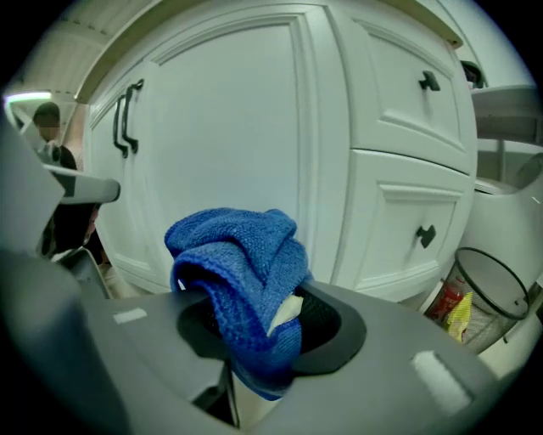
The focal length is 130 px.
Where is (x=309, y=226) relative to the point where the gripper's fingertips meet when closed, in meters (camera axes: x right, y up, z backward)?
(0.047, 0.041, -0.035)

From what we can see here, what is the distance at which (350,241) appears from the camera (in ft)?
0.467

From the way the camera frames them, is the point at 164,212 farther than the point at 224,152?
Yes

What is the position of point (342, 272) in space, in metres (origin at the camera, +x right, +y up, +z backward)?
(0.096, -0.079, -0.159)

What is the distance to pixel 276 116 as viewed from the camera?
0.108 metres

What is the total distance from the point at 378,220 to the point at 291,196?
0.365ft

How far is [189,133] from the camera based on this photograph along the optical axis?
0.390ft

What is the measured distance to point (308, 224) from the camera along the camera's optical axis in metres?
0.142

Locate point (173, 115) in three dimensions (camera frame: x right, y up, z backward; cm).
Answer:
(-12.5, 12.5, -11.1)

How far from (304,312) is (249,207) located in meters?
0.113

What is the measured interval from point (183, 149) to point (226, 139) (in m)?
0.058

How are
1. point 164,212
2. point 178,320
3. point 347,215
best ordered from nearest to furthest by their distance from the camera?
1. point 178,320
2. point 347,215
3. point 164,212

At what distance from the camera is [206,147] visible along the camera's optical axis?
12.4 centimetres

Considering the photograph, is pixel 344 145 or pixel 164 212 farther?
pixel 164 212

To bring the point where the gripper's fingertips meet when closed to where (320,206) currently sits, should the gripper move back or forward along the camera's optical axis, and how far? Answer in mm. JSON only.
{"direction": "forward", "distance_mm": 26}

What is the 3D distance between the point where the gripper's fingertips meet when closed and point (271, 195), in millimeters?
80

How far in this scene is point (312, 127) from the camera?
0.352ft

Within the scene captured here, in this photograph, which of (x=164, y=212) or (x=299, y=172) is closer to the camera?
(x=299, y=172)

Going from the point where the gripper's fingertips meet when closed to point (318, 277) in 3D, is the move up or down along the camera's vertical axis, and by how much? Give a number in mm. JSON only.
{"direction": "down", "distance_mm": 34}

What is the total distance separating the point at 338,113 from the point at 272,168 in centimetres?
8.7

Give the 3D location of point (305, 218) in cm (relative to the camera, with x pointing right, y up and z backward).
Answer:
(3.5, -0.3, -14.0)

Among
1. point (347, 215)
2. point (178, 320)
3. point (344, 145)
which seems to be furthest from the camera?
point (347, 215)

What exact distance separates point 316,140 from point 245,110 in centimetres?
7.9

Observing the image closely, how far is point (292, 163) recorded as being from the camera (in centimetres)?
12.3

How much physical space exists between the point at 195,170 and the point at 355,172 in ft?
0.583

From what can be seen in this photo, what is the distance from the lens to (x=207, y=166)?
0.131 meters

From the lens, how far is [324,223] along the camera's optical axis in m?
0.138
